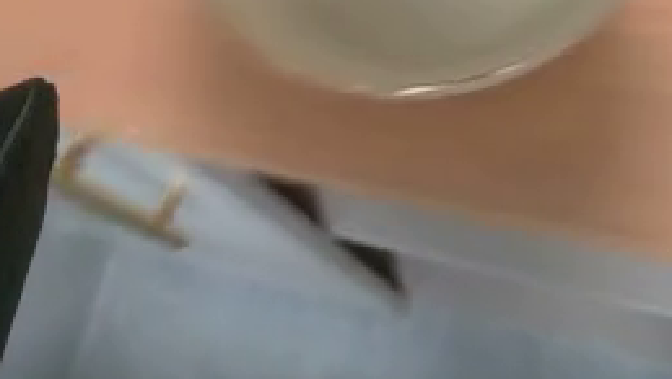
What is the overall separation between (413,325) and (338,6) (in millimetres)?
785

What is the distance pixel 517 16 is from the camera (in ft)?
0.750

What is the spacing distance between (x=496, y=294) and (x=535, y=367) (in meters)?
0.133

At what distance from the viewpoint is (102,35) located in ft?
0.864

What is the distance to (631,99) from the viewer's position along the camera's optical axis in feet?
0.704

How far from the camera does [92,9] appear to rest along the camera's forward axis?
268mm

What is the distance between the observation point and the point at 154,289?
1.102 metres

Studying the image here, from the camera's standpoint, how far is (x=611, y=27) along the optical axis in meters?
0.222

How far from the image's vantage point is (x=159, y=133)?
9.70 inches

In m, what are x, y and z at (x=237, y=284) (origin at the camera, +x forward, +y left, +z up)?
(1.071, 0.122, -0.116)

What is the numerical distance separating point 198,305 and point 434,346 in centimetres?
30.1

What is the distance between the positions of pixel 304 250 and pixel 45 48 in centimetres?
35.2

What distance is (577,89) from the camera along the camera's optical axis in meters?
0.220

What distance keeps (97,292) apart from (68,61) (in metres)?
0.889

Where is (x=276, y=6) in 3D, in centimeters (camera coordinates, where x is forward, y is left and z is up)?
(25.0, 1.8, 5.4)

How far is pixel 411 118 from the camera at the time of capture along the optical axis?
229 millimetres

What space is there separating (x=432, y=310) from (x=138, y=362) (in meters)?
0.377

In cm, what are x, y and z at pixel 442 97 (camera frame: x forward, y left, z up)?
(22.7, -2.8, 2.5)
